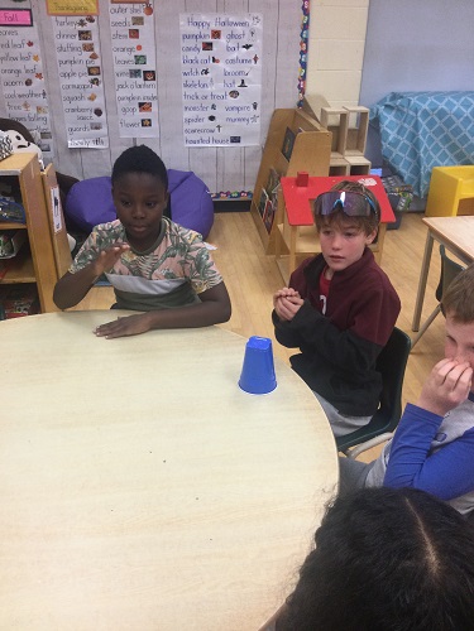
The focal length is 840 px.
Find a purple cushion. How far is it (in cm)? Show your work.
Pixel: (180, 188)
Edges: (66, 202), (211, 202)
Apparent size = 211 - 66 = 145 px
True size ≈ 73.2 cm
Distance = focal length × true size / apparent size = 840 × 73.2 / 145 = 424.1 cm
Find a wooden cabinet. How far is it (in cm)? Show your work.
Pixel: (287, 160)
Edges: (266, 251), (306, 114)
Apparent size = √((306 - 266)² + (251 - 114)²) = 143 px
True size ≈ 72.0 cm
Distance = focal length × true size / apparent size = 840 × 72.0 / 143 = 422.9 cm
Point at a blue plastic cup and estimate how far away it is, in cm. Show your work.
Pixel: (258, 366)
Edges: (257, 393), (259, 337)
Apparent size = √((259 - 257)² + (393 - 337)²) = 56 px
True size ≈ 12.1 cm
Distance = focal length × true size / apparent size = 840 × 12.1 / 56 = 181.5 cm
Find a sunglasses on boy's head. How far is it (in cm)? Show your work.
Pixel: (344, 203)
Edges: (315, 201), (374, 206)
Apparent size = √((374 - 315)² + (206 - 201)²) = 59 px
True size ≈ 14.3 cm
Distance = focal length × true size / apparent size = 840 × 14.3 / 59 = 203.6 cm
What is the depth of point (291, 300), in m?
2.045
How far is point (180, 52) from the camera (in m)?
4.304
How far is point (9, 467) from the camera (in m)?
1.638
